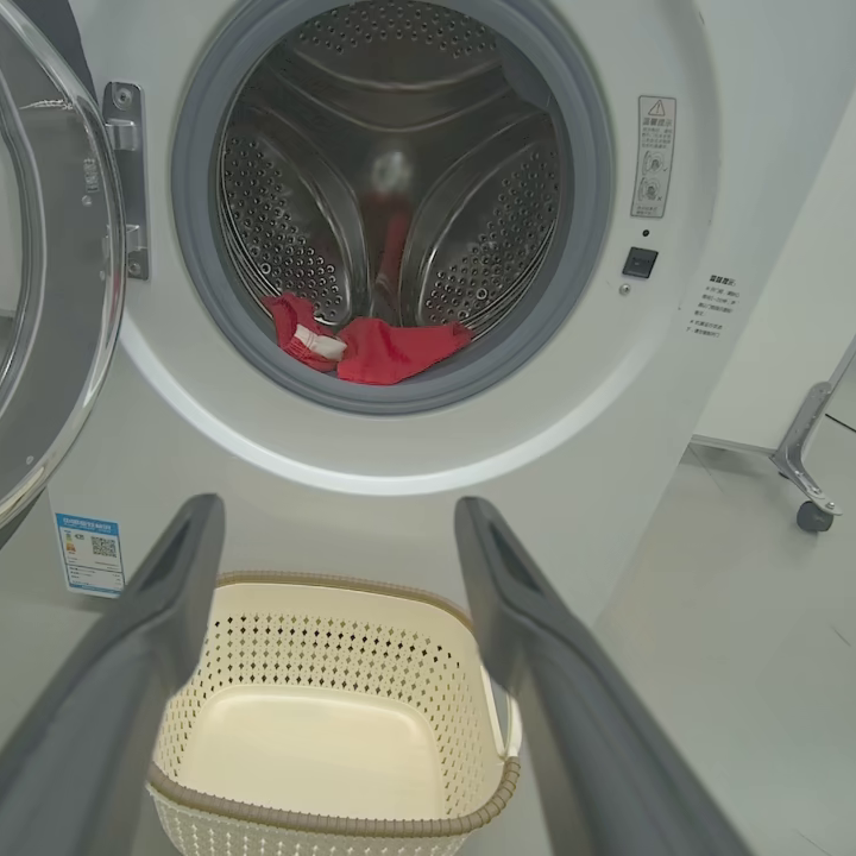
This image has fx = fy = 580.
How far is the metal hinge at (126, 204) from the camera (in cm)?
41.1
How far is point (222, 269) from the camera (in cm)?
48.1
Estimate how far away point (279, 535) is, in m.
0.54
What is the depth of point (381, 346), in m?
0.55
